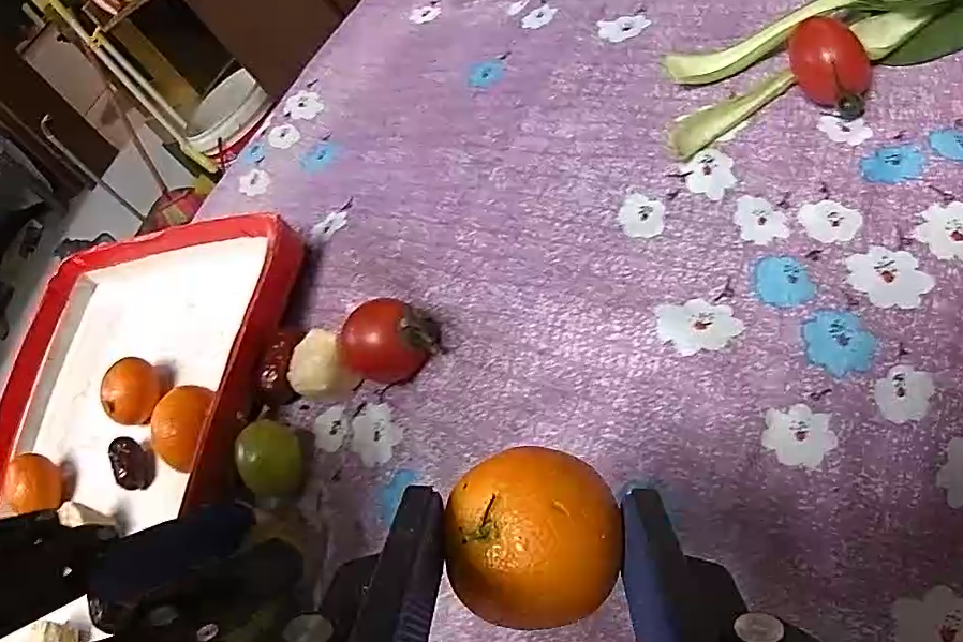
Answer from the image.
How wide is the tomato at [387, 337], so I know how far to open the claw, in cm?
3.2
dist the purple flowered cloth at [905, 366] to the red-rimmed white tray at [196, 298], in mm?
311
